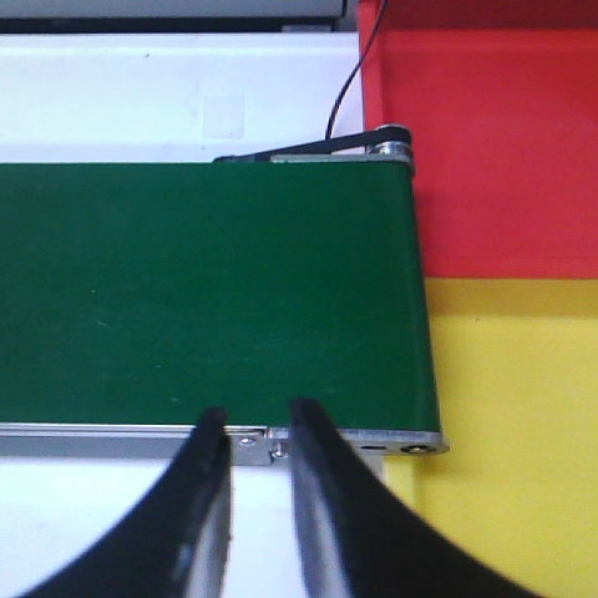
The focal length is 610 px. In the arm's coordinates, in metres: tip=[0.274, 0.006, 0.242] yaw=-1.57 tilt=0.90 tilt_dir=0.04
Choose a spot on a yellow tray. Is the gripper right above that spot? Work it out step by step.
Yellow tray: at (545, 486)
Going straight down, the gripper lands at: (294, 580)
Gap right in the picture ≈ 0.132 m
Gap up in the picture ≈ 0.041 m
Picture right, in the arm's axes = (cos(yaw), sin(yaw)) = (cos(-1.57), sin(-1.57)) = (0.001, -1.000)
Picture up, in the arm's axes = (-sin(yaw), cos(yaw)) = (1.000, 0.001)
Move = gap right × picture right + gap up × picture up = 0.132 × (0.001, -1.000) + 0.041 × (1.000, 0.001) = (0.041, -0.132) m
Goal = tip + move = (0.274, 0.006) + (0.041, -0.132) = (0.315, -0.126) m
Distance to move = √(0.041² + (-0.132)²) = 0.138 m
Lined up (within 0.02 m)? 0.138 ≥ 0.02, so no
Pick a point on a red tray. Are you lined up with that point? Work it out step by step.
Red tray: at (530, 117)
Going straight down, the gripper lands at: (294, 580)
Gap right in the picture ≈ 0.179 m
Gap up in the picture ≈ 0.288 m
Picture right, in the arm's axes = (cos(yaw), sin(yaw)) = (cos(-1.57), sin(-1.57)) = (0.001, -1.000)
Picture up, in the arm's axes = (-sin(yaw), cos(yaw)) = (1.000, 0.001)
Move = gap right × picture right + gap up × picture up = 0.179 × (0.001, -1.000) + 0.288 × (1.000, 0.001) = (0.288, -0.179) m
Goal = tip + move = (0.274, 0.006) + (0.288, -0.179) = (0.562, -0.173) m
Distance to move = √(0.288² + (-0.179)²) = 0.339 m
Lined up (within 0.02 m)? 0.339 ≥ 0.02, so no
